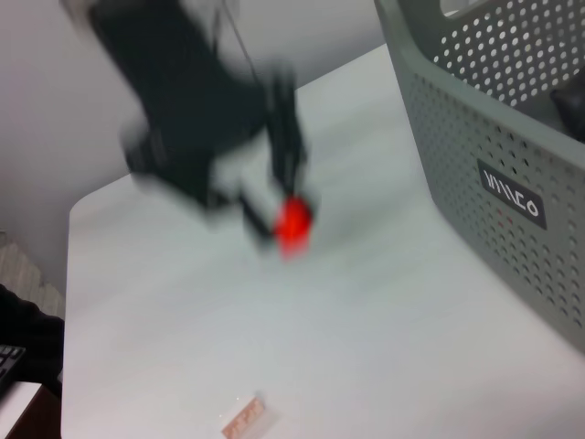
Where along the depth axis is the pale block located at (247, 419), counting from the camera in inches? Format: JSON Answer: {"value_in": 14.7}
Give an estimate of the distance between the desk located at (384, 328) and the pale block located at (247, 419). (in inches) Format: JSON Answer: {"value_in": 4.4}
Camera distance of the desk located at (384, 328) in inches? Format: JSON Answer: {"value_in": 15.5}
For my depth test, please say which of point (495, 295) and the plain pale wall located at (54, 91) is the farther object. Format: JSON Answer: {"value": "plain pale wall located at (54, 91)"}
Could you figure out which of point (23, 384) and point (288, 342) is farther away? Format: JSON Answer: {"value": "point (23, 384)"}
